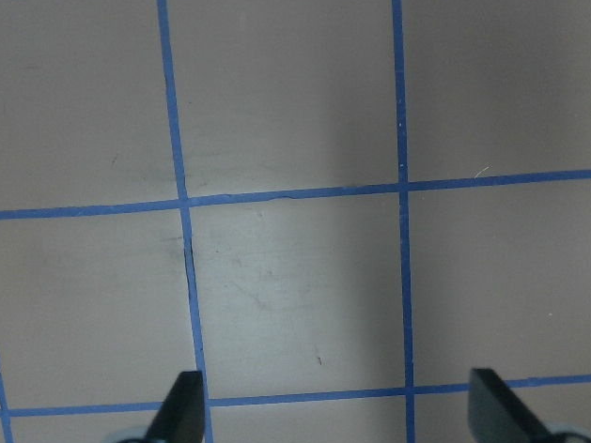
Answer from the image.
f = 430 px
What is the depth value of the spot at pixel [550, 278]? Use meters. Approx. 0.485 meters.
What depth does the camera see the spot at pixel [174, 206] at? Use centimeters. Approx. 48.0 centimeters.
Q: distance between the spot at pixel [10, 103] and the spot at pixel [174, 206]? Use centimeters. Approx. 20.4 centimeters.
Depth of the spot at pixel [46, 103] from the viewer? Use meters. Approx. 0.465 meters.
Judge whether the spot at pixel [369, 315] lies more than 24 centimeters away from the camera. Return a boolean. True
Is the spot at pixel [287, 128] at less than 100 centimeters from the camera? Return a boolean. True
